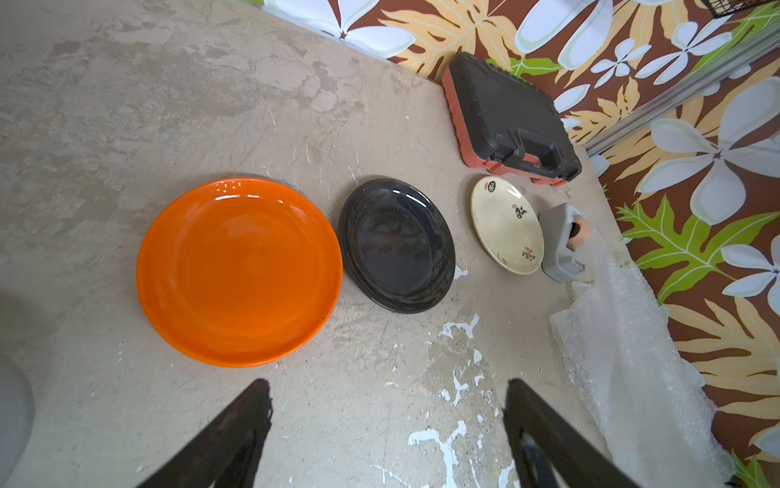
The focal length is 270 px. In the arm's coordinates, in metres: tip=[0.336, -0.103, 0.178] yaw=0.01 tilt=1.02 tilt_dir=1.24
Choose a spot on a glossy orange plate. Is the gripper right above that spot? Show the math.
Glossy orange plate: pixel (237, 270)
Spot straight below the gripper: (294, 390)
Error right in the image ~ -0.060 m
Error up in the image ~ 0.086 m
Image right, in the arm's axes = (cos(yaw), sin(yaw)) = (cos(0.01), sin(0.01)) = (1.000, 0.010)
Image up, in the arm's axes = (-sin(yaw), cos(yaw)) = (-0.010, 1.000)
Move = error right * image right + error up * image up = -0.060 * (1.000, 0.010) + 0.086 * (-0.010, 1.000) = (-0.061, 0.085) m
New position = tip + move = (0.336, -0.103) + (-0.061, 0.085) = (0.275, -0.018) m
Length of the move = sqrt((-0.061)**2 + 0.085**2) = 0.105 m
Lined up (within 0.02 m)? 0.105 >= 0.02, so no
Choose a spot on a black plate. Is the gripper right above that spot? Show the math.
Black plate: pixel (397, 245)
Spot straight below the gripper: (294, 390)
Error right in the image ~ 0.092 m
Error up in the image ~ 0.139 m
Image right, in the arm's axes = (cos(yaw), sin(yaw)) = (cos(0.01), sin(0.01)) = (1.000, 0.010)
Image up, in the arm's axes = (-sin(yaw), cos(yaw)) = (-0.010, 1.000)
Move = error right * image right + error up * image up = 0.092 * (1.000, 0.010) + 0.139 * (-0.010, 1.000) = (0.091, 0.140) m
New position = tip + move = (0.336, -0.103) + (0.091, 0.140) = (0.427, 0.037) m
Length of the move = sqrt(0.091**2 + 0.140**2) = 0.167 m
Lined up (within 0.02 m)? 0.167 >= 0.02, so no
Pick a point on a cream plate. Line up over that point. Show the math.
Cream plate: pixel (506, 224)
Spot straight below the gripper: (294, 390)
Error right in the image ~ 0.299 m
Error up in the image ~ 0.221 m
Image right, in the arm's axes = (cos(yaw), sin(yaw)) = (cos(0.01), sin(0.01)) = (1.000, 0.010)
Image up, in the arm's axes = (-sin(yaw), cos(yaw)) = (-0.010, 1.000)
Move = error right * image right + error up * image up = 0.299 * (1.000, 0.010) + 0.221 * (-0.010, 1.000) = (0.297, 0.224) m
New position = tip + move = (0.336, -0.103) + (0.297, 0.224) = (0.633, 0.121) m
Length of the move = sqrt(0.297**2 + 0.224**2) = 0.372 m
Lined up before moving (within 0.02 m)? 0.372 >= 0.02, so no
